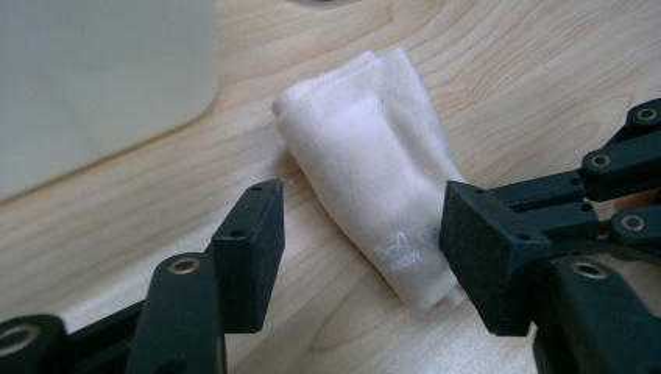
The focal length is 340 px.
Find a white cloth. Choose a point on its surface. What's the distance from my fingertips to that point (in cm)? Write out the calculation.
Where the fingertips would meet: at (359, 209), depth ≈ 11.4 cm
White cloth: at (360, 125), depth ≈ 11.8 cm
Ahead = object depth - fingertip depth = 11.8 - 11.4 = 0.4 cm
Right of the fingertips ≈ 0.1 cm
Down from the fingertips ≈ -2.9 cm
Distance = √(ahead² + right² + down²) = √(0.4² + 0.1² + (-2.9)²) = 2.9 cm
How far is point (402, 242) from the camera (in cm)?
11.6
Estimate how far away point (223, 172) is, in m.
0.134
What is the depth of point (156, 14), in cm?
9.1
